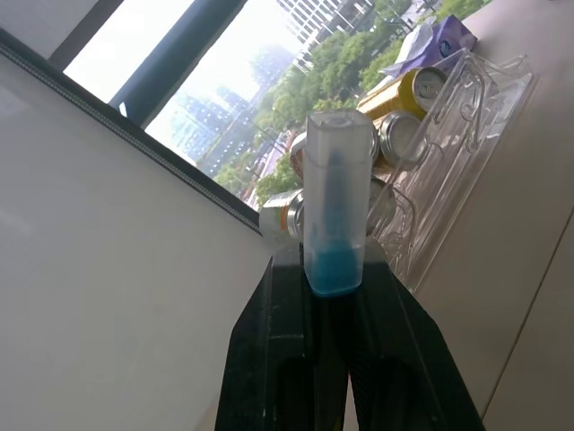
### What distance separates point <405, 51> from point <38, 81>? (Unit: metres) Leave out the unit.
0.573

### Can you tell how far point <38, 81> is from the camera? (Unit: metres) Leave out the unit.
0.559

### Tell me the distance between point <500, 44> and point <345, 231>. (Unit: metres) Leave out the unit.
0.518

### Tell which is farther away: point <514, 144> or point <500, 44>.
point <500, 44>

